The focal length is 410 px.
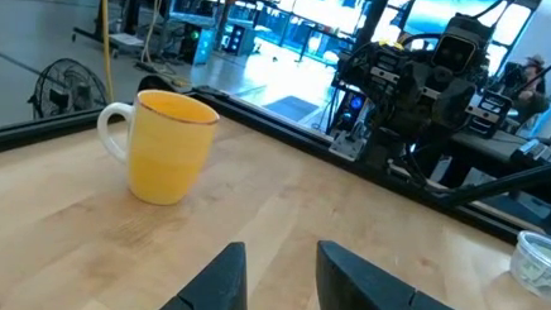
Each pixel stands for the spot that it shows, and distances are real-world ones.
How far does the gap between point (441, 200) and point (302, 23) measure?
4.127 meters

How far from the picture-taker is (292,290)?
1.233 feet

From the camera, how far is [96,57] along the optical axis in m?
4.256

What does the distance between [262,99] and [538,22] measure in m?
2.856

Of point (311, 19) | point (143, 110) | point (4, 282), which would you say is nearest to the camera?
point (4, 282)

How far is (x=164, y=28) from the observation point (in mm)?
4541

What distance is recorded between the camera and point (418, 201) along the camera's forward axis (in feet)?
2.415

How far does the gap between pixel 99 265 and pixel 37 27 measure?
5232 millimetres

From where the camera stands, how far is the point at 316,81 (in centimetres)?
464.0

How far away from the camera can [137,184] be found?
16.35 inches

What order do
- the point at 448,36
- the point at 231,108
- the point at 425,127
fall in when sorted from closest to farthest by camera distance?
the point at 448,36 → the point at 425,127 → the point at 231,108

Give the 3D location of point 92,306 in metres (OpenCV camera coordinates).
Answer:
(-0.130, 0.108, 0.273)

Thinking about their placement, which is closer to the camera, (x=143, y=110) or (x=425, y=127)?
(x=143, y=110)

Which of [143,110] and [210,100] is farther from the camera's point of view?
[210,100]

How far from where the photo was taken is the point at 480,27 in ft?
1.978

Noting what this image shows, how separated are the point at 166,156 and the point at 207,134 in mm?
46

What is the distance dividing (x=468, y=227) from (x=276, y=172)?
1.134ft

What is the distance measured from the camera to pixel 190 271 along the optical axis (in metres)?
0.347

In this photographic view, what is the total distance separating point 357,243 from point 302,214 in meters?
0.076

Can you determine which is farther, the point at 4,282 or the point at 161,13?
the point at 161,13

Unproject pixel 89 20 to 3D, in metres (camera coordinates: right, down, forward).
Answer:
(-2.399, -1.721, 5.172)

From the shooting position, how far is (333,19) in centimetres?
447.4

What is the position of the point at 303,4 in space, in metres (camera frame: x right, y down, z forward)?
(0.291, -1.598, 4.517)
